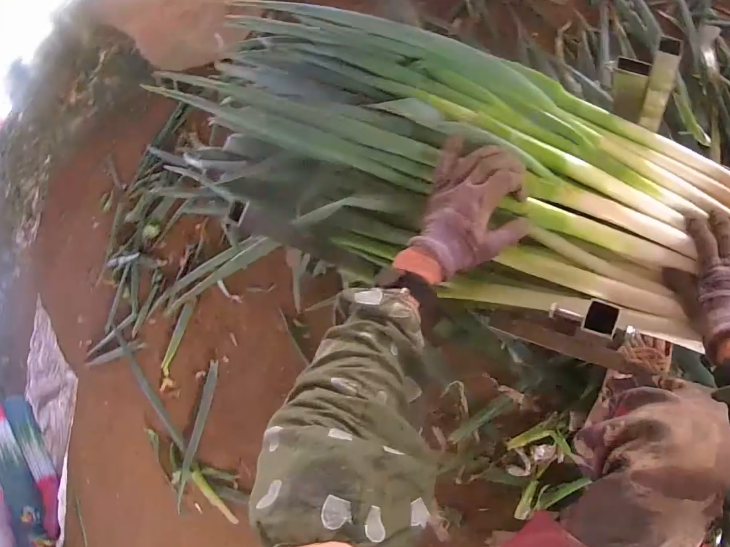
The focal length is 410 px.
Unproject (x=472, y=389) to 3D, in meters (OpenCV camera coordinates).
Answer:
(0.194, 0.219, 0.724)

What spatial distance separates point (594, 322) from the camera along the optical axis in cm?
27.0

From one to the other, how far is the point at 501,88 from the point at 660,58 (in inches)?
7.92

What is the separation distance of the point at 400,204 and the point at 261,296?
0.594 m

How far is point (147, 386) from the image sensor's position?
113.4cm

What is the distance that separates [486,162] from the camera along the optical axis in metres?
0.409

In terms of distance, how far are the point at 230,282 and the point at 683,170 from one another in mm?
983

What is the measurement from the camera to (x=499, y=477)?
652 millimetres

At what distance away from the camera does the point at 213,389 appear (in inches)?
39.46

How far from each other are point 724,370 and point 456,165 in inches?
14.12

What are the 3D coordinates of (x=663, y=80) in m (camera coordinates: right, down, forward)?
(0.295, -0.201, 0.301)

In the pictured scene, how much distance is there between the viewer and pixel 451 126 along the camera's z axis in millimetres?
437

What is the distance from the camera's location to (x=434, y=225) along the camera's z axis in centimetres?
42.3

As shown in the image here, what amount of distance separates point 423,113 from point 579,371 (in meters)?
0.509

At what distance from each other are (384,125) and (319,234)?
0.158 m

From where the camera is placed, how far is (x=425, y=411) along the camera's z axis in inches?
29.78

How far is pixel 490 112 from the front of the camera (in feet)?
1.444

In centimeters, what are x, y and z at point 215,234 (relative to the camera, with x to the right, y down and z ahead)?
(-41.8, -10.2, 107.6)
